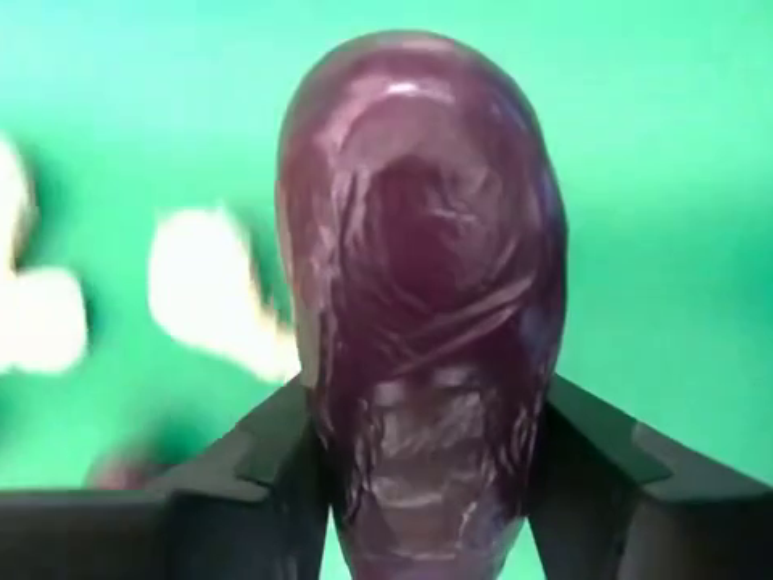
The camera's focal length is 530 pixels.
(1) Report the distance the teal bin @ (710, 102) lies ahead of the fingertips along the gripper's heading. Roughly is fine.
Solution: 0.11 metres ahead.
(2) Is it a move to the right to line the TCP up with the teal bin @ (710, 102)?
Solution: Yes
(3) The teal bin @ (710, 102) - up or down from the tool axis in the wrist image?
Solution: Go up.
